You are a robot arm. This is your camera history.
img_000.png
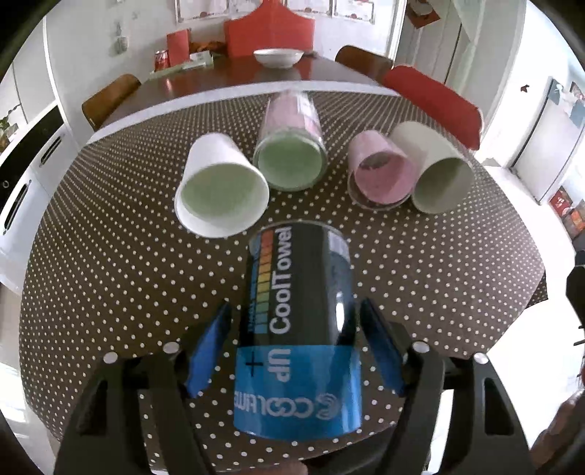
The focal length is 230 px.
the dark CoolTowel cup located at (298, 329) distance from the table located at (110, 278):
19.0 centimeters
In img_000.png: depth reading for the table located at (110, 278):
15.9 centimeters
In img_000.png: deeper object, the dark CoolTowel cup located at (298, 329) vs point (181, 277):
point (181, 277)
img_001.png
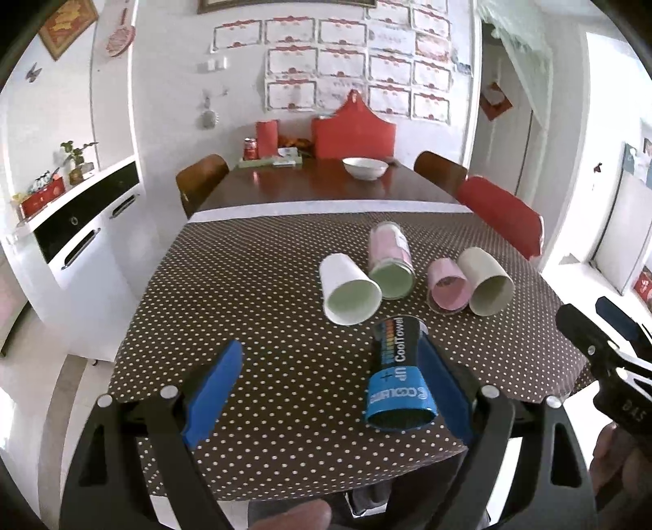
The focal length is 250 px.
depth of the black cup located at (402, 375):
20.1 centimeters
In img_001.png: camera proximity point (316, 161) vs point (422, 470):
point (422, 470)
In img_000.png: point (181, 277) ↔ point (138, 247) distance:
6.4 centimeters
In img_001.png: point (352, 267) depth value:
33.4 centimeters
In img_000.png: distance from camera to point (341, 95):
41.5 centimeters
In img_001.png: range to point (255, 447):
19.3 centimeters
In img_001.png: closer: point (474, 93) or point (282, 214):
point (282, 214)
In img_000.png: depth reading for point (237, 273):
17.4 centimeters
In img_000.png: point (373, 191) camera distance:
21.8 centimeters
